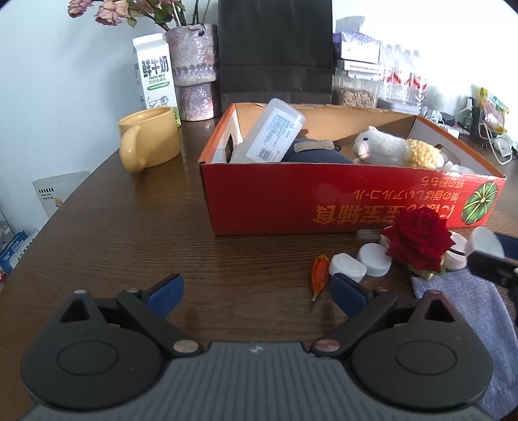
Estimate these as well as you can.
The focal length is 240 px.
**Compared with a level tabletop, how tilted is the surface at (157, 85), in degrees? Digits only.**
89

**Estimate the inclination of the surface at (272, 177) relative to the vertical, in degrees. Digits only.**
3

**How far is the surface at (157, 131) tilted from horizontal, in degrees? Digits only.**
88

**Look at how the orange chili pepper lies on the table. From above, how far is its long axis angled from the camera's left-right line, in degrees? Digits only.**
77

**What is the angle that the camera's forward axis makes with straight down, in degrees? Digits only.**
53

